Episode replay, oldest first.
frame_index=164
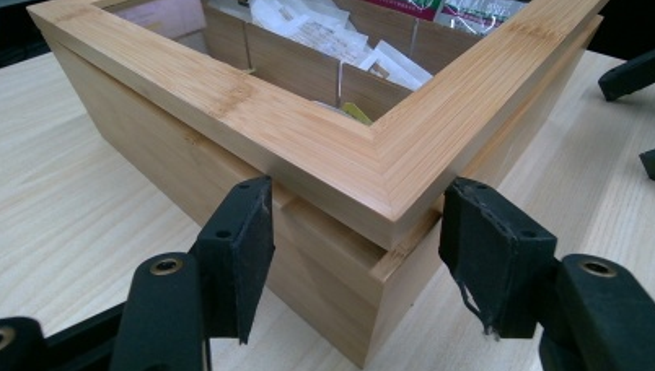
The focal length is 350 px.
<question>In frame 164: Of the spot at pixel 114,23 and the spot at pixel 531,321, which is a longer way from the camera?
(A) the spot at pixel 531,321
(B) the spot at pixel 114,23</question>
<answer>B</answer>
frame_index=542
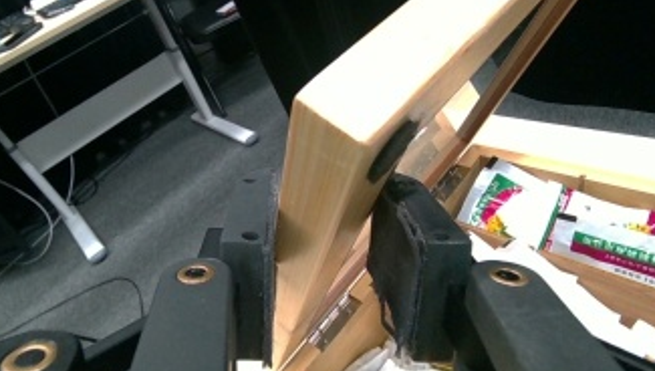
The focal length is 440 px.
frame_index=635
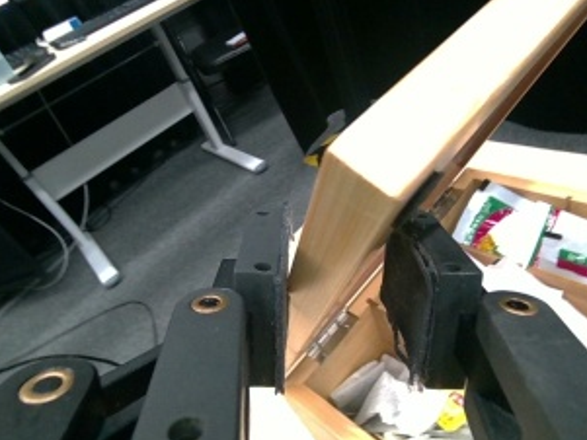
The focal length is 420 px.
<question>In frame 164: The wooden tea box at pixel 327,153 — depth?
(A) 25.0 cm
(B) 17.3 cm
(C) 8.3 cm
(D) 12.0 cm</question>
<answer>C</answer>
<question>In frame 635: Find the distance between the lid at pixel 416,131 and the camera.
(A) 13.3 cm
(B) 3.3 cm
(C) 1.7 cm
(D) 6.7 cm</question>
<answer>D</answer>
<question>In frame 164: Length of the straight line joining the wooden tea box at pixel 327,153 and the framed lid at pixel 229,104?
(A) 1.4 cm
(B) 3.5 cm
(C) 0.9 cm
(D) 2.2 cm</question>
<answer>B</answer>
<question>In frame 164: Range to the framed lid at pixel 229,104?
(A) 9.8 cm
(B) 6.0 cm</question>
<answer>A</answer>
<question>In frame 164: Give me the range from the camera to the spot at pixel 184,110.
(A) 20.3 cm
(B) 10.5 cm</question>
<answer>B</answer>
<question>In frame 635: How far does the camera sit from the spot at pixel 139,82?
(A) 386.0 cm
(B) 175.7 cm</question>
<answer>B</answer>
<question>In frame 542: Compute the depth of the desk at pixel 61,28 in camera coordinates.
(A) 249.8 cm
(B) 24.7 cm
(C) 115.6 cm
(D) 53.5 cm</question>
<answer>C</answer>
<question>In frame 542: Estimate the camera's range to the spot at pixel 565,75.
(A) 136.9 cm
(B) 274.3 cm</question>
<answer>A</answer>
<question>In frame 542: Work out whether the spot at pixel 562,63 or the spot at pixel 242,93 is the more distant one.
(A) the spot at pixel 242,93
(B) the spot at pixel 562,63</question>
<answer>A</answer>
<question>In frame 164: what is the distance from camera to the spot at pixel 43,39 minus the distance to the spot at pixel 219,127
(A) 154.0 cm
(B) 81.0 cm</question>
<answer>A</answer>
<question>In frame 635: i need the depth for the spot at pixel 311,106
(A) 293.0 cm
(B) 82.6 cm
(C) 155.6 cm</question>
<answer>C</answer>
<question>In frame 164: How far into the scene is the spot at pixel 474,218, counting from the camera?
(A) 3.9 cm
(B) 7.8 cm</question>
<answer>B</answer>
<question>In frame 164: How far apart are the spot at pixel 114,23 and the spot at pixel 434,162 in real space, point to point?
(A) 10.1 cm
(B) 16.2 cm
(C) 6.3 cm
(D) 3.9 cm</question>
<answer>B</answer>
